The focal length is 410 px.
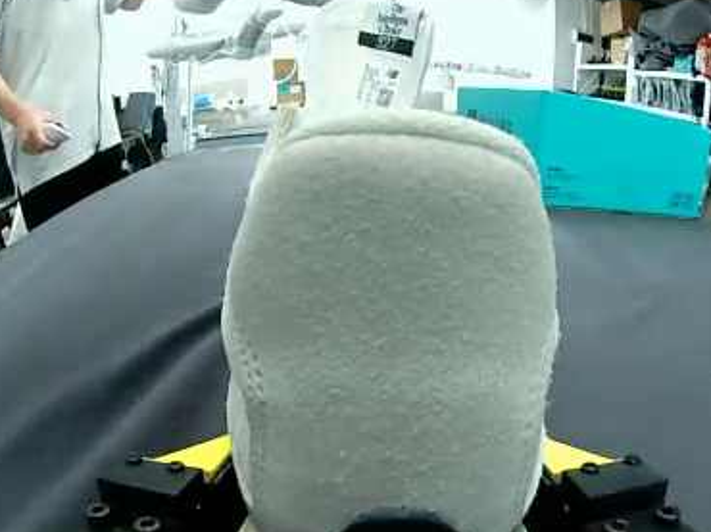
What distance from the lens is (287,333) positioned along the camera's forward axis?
0.199 ft

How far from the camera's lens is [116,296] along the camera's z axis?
0.835ft

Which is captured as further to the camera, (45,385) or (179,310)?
(179,310)

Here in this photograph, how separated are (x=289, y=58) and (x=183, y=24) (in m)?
2.583

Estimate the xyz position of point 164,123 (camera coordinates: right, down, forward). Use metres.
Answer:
(-1.196, -0.891, 2.207)

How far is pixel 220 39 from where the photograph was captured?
164.5cm

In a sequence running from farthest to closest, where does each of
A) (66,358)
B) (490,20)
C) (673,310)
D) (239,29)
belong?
1. (490,20)
2. (239,29)
3. (673,310)
4. (66,358)

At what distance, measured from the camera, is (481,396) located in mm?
58

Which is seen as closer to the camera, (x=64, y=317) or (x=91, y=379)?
(x=91, y=379)

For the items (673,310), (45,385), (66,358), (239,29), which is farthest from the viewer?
(239,29)

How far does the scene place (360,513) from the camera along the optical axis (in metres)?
0.057

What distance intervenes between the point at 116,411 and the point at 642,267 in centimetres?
38.7

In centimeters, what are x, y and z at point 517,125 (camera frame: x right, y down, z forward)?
(20.2, -18.1, 46.1)

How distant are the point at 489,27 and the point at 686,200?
463.3 centimetres

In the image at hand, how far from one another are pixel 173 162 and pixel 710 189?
10.860 feet

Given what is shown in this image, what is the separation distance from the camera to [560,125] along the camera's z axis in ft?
1.292

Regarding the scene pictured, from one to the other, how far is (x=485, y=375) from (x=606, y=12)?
5.359 m

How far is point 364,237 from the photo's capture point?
5.8 cm

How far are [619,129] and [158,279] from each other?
0.506m

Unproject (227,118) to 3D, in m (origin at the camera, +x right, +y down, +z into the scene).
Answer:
(-1.478, -1.700, 4.260)

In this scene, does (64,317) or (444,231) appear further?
(64,317)

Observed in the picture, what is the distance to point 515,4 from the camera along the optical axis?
389.0cm

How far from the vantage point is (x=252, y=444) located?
0.207ft
